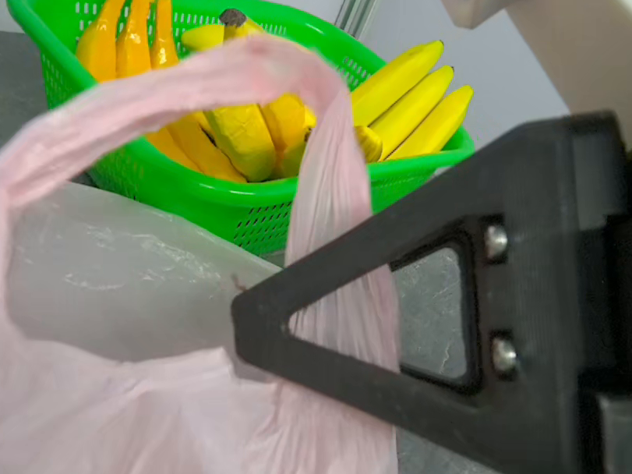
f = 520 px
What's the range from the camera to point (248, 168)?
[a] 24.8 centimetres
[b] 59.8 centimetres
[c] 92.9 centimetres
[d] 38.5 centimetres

d

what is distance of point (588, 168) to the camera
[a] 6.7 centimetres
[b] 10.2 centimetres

b

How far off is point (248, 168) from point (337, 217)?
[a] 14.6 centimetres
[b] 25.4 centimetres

b

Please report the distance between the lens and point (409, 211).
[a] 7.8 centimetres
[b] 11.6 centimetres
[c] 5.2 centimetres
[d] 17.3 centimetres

b

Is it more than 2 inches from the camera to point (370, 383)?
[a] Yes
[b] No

a

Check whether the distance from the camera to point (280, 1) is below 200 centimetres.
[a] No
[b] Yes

b

